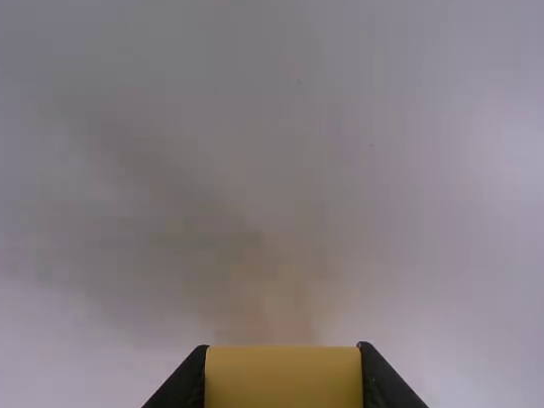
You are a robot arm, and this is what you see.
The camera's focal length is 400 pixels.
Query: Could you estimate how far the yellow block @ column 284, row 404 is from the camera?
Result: 7.9 centimetres.
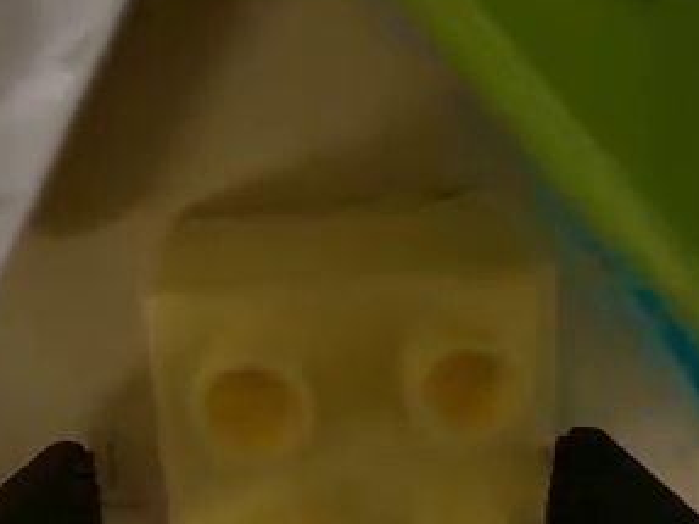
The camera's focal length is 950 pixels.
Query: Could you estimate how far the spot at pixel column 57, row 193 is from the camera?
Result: 9.2 centimetres.
